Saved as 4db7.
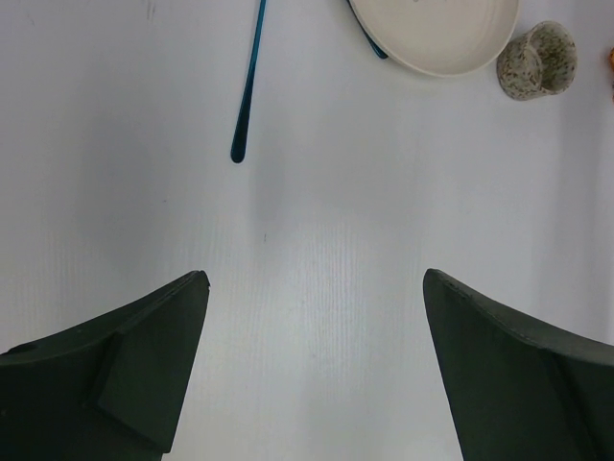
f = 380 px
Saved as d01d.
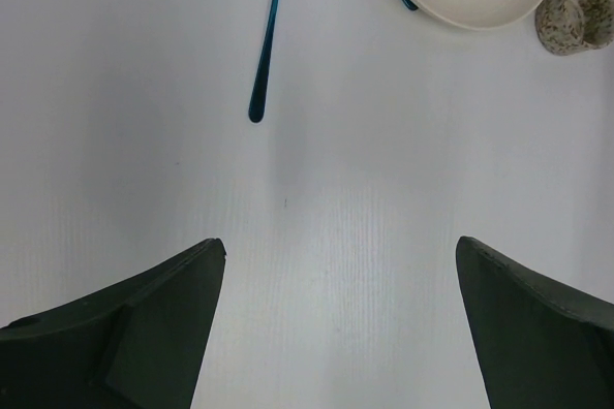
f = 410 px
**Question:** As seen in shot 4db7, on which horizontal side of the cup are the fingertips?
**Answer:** left

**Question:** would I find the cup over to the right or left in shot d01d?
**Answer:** right

